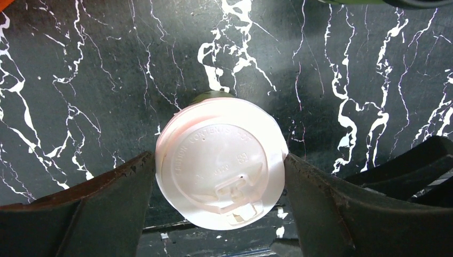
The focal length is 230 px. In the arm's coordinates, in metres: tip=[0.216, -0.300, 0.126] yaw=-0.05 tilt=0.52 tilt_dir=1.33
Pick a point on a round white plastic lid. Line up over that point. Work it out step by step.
Round white plastic lid: at (222, 148)
Spot straight below the gripper: (218, 158)
Gap right in the picture ≈ 0.003 m
Gap up in the picture ≈ 0.009 m
Picture right, in the arm's axes = (cos(yaw), sin(yaw)) = (cos(-0.05), sin(-0.05)) = (0.999, -0.050)
Picture up, in the arm's axes = (-sin(yaw), cos(yaw)) = (0.050, 0.999)
Move = gap right × picture right + gap up × picture up = 0.003 × (0.999, -0.050) + 0.009 × (0.050, 0.999) = (0.003, 0.009) m
New position = tip + move = (0.216, -0.300) + (0.003, 0.009) = (0.219, -0.291) m
Length of the move = √(0.003² + 0.009²) = 0.009 m
Lined up to begin with (within 0.02 m)? 0.009 < 0.02, so yes
